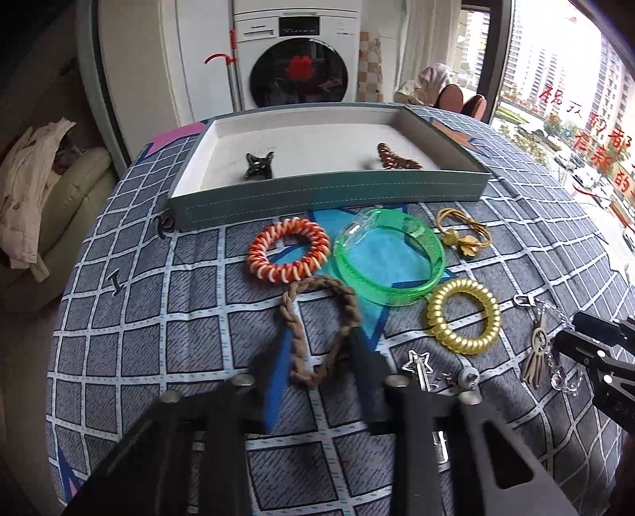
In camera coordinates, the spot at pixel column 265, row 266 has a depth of 14.8 centimetres.
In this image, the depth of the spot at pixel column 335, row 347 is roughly 12.6 centimetres.
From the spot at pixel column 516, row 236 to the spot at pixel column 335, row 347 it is 20.5 centimetres.
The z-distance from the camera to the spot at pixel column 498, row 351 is 12.0 centimetres.
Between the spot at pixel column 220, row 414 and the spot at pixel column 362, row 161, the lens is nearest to the spot at pixel column 220, row 414.
